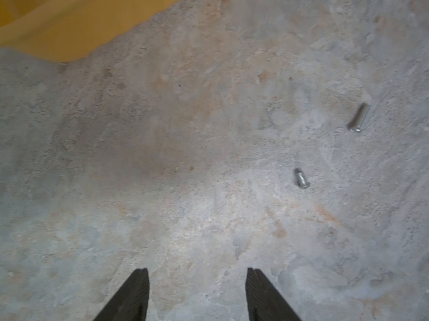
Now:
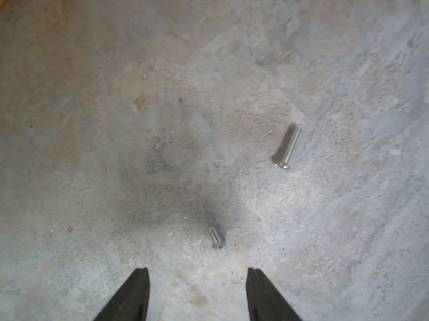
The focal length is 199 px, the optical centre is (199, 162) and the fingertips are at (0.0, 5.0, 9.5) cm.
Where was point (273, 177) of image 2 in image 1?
[346, 140]
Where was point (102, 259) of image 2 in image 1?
[212, 194]
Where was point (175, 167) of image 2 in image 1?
[278, 126]
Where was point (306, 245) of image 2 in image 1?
[362, 192]
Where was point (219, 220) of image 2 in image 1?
[304, 169]
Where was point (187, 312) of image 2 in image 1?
[269, 242]
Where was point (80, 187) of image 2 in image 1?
[207, 135]
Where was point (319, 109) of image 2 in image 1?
[381, 94]
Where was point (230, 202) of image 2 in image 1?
[313, 156]
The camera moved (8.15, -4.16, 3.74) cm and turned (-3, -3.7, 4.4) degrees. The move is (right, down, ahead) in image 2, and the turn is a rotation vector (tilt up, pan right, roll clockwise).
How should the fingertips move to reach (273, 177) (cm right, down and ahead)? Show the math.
Match in image 1: (346, 140)
Lens distortion: small
Corrected for the turn = (346, 140) rotated by (3, 3.7, -4.4) degrees = (366, 115)
Parallax in x = 366 − 273 = 93 px
Pixels from centre = 366 − 199 = 167 px
Depth = (focal length × move right − pixels from centre × move ahead) / parallax = (199 × 8.15 − 167 × 3.74) / 93 = (1621.85 − 624.58) / 93 = 997.27 / 93 = 10.7 cm
Right of the camera = (x − centre x) × depth / focal length = (273 − 199) × 10.7 / 199 = 4.0 cm
Down from the camera = (y − centre y) × depth / focal length = (177 − 162) × 10.7 / 199 = 0.8 cm
From the fingertips = (right, down, depth) − fingertips = (4.0, 0.8, 10.7) − (0.0, 5.0, 9.5) = (4.0, -4.2, 1.2) cm
Between the fingers? no
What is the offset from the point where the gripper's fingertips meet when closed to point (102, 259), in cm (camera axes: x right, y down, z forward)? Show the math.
Match in image 1: (212, 194)
Lens distortion: small
Corrected for the turn = (212, 194) rotated by (3, 3.7, -4.4) degrees = (227, 182)
Parallax in x = 227 − 102 = 125 px
Pixels from centre = 227 − 199 = 28 px
Depth = (focal length × move right − pixels from centre × move ahead) / parallax = (199 × 8.15 − 28 × 3.74) / 125 = (1621.85 − 104.72) / 125 = 1517.13 / 125 = 12.1 cm
Right of the camera ≈ -5.9 cm
Down from the camera ≈ 5.5 cm
From the fingertips = (right, down, depth) − fingertips = (-5.9, 5.5, 12.1) − (0.0, 5.0, 9.5) = (-5.9, 0.5, 2.6) cm
Between the fingers? no
